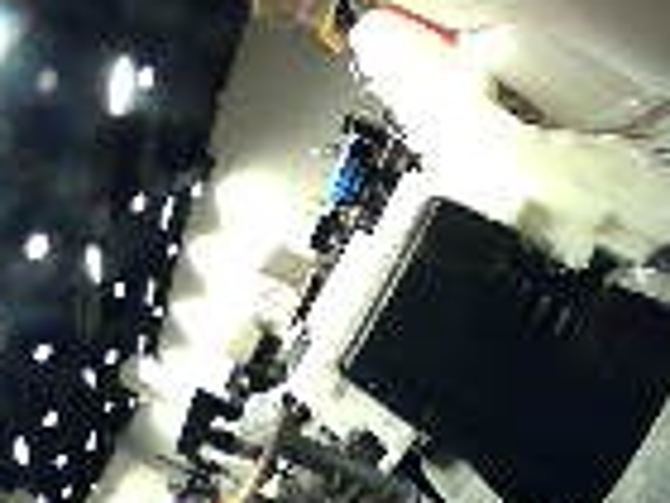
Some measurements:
In the real scene, point (246, 131) and point (198, 203) are separated by 5 feet, point to point.
The distance from the camera to point (78, 79) is 10 feet.
In the depth comparison of point (203, 380) and point (88, 31), the closer one is point (88, 31).
